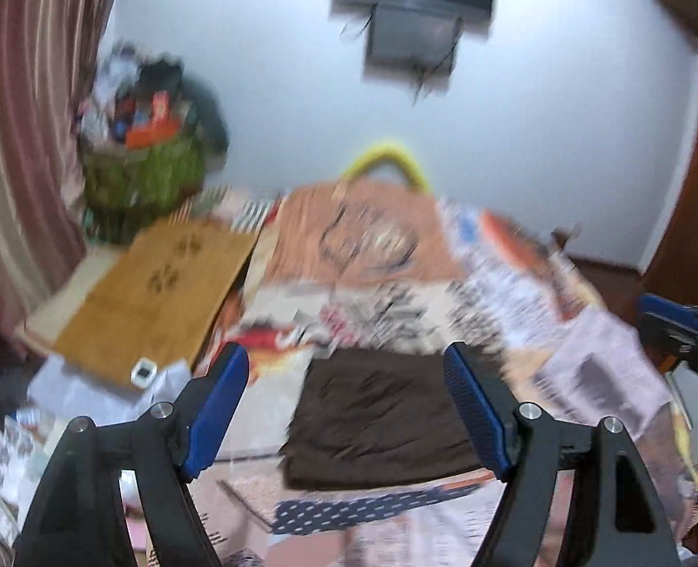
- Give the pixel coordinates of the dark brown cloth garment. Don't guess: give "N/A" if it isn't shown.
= 381,417
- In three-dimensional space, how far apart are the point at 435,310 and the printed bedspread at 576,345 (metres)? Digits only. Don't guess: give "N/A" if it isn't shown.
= 0.27
